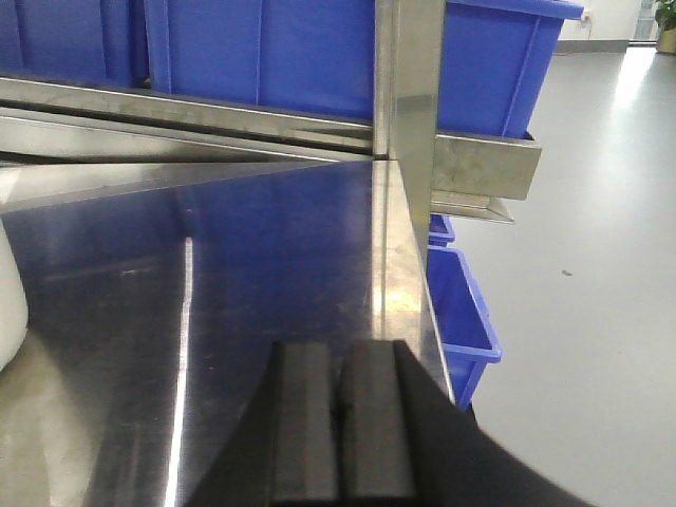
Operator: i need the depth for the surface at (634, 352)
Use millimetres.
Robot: about 1542 millimetres
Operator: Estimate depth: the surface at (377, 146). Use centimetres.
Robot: about 53 centimetres
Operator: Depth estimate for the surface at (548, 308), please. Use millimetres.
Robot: about 1697 millimetres
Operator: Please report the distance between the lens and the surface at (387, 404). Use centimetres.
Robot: about 9 centimetres
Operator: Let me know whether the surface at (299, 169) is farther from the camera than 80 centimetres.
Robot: no
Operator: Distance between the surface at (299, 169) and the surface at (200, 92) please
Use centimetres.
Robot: about 16 centimetres
